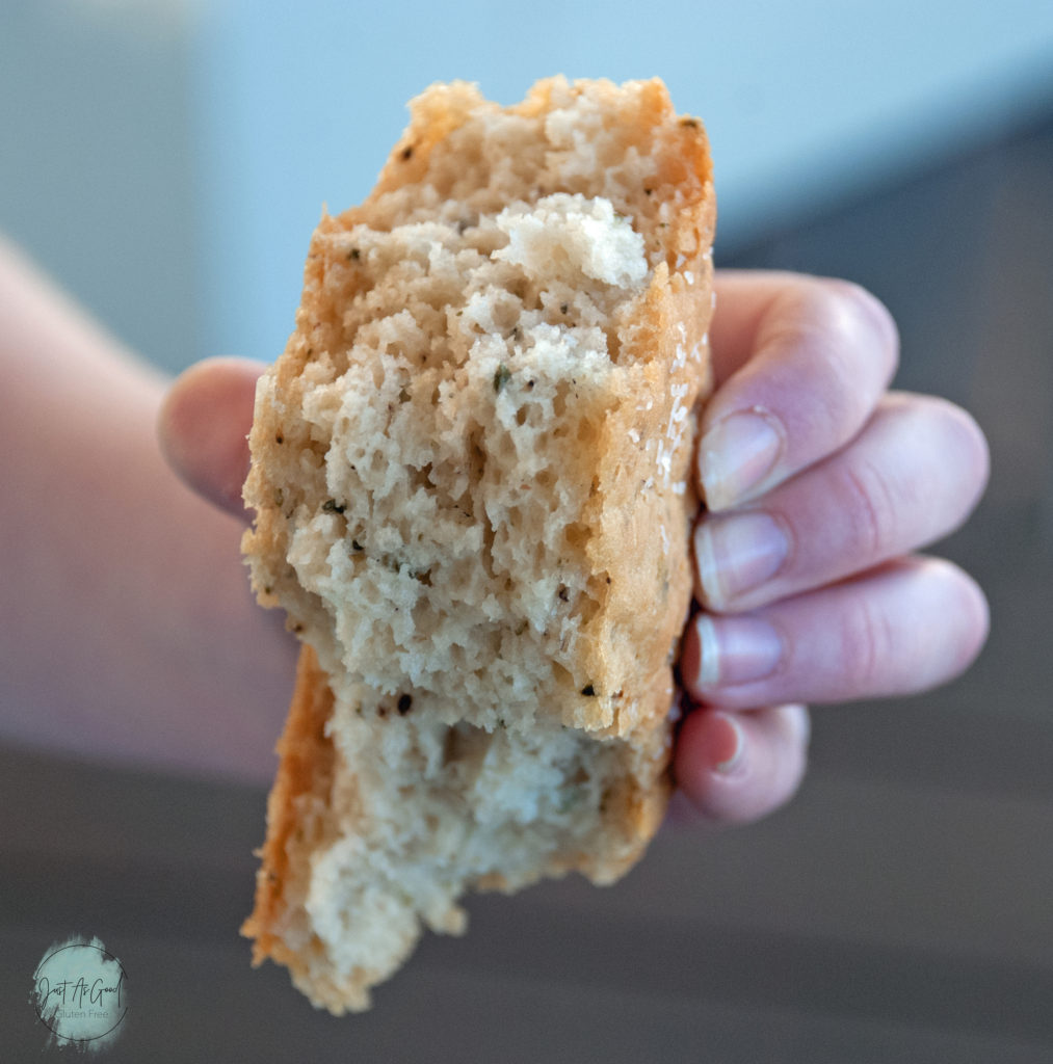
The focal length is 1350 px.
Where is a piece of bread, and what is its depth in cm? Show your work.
Pixel: (479, 519)
Edge pixels: (364, 1004), (562, 84)
Apparent size = √((562 − 364)² + (1004 − 84)²) = 941 px
Real size ≈ 11.0 cm
Depth = focal length × real size / apparent size = 1350 × 11.0 / 941 = 15.8 cm
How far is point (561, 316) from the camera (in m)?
0.15
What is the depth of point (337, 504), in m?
0.15
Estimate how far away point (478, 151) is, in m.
0.17
